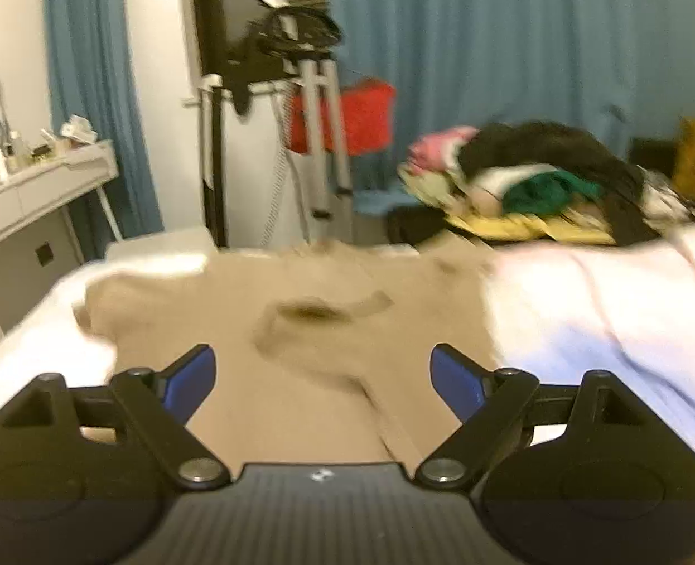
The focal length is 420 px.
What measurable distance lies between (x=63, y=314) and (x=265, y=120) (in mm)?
1233

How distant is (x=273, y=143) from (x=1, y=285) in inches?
49.69

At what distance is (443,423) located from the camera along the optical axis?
317 millimetres

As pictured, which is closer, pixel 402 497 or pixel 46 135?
pixel 402 497

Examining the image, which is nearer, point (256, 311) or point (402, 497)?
point (402, 497)

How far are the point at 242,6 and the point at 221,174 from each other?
3.010 ft

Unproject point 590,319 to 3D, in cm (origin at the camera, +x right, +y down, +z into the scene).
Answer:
(27.6, 4.6, 41.2)

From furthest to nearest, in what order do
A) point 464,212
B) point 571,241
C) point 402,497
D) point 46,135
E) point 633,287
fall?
point 46,135 → point 464,212 → point 571,241 → point 633,287 → point 402,497

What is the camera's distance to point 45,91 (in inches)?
53.10

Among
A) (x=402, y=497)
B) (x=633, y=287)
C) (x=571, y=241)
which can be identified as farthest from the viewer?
(x=571, y=241)

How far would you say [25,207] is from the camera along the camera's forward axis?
1.044 m

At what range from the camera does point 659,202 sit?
0.963 metres

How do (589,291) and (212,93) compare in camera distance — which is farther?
(212,93)

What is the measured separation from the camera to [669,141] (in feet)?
3.929

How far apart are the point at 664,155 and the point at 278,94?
1540 millimetres

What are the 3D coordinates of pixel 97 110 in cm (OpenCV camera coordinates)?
(-106.6, -72.5, 143.0)

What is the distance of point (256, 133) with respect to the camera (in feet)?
5.022

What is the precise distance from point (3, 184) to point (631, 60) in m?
2.167

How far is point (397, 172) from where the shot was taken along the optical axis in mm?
1400

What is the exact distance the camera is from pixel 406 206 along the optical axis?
1204 mm

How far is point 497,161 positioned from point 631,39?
81.1 centimetres

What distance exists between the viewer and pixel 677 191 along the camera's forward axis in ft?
3.615

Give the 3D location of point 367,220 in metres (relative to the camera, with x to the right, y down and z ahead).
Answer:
(0.064, -0.196, 1.294)
